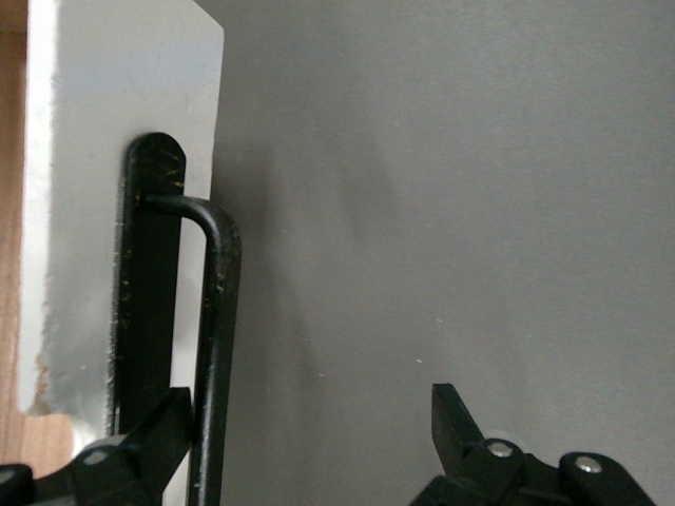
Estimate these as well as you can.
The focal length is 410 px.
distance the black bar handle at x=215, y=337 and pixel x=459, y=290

18.8 centimeters

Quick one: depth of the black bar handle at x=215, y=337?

13.2 centimeters

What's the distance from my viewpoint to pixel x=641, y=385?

25.5 centimeters

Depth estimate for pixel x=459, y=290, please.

27.6 centimeters

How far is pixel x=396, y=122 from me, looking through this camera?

27.6 centimeters

